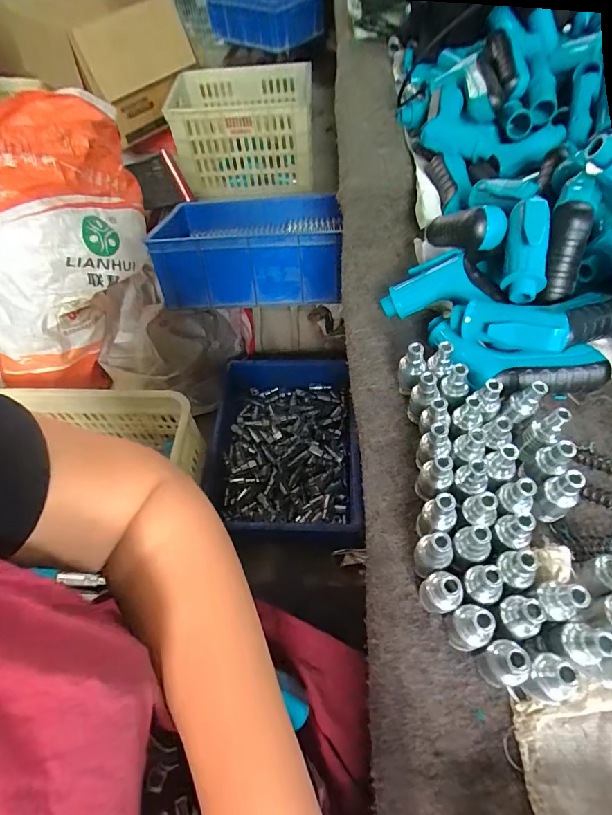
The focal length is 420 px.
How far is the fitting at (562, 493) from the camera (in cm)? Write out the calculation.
Edges: (535, 517), (582, 473)
Actual size ≈ 4.3 cm
Size in the image = √((582 - 535)² + (517 - 473)²) = 64 px
Distance = focal length × actual size / size in the image = 420 × 4.3 / 64 = 28.2 cm
